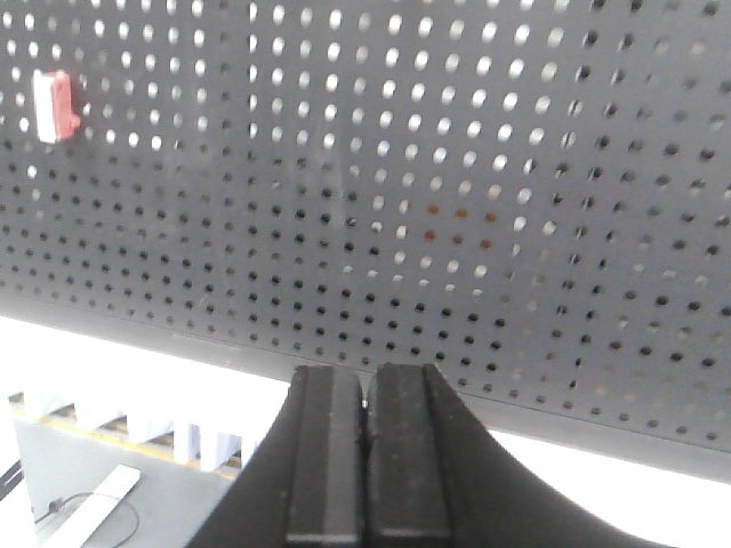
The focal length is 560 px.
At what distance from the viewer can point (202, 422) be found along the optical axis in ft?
1.280

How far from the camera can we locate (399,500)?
0.072 meters

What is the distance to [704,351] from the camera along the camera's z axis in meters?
0.317

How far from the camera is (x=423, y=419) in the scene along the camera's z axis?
9.3 centimetres

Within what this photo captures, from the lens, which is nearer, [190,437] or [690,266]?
[690,266]

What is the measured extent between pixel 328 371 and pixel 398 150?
22.6 cm

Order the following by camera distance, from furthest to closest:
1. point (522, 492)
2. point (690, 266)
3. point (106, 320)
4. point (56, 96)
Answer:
1. point (106, 320)
2. point (56, 96)
3. point (690, 266)
4. point (522, 492)

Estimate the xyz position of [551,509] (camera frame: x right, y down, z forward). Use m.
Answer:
(0.022, 0.030, 0.067)

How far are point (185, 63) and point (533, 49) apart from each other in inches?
7.57

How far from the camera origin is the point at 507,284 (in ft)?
1.080

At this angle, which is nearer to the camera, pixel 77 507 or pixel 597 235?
pixel 597 235

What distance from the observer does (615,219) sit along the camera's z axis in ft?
0.989

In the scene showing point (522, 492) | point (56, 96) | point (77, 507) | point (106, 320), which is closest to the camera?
point (522, 492)

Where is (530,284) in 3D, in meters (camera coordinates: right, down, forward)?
(0.094, 0.016, 0.326)

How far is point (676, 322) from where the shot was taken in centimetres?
31.4

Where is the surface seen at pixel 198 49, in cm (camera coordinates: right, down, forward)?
(-9.5, -11.8, 32.3)

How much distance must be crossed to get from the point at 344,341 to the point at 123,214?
0.168 meters

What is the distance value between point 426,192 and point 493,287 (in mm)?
69

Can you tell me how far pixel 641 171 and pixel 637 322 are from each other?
0.086m

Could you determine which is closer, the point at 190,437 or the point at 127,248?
the point at 127,248

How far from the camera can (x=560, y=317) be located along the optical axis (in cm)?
32.9

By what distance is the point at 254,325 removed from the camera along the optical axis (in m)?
0.386

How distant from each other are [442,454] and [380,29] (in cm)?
25.9
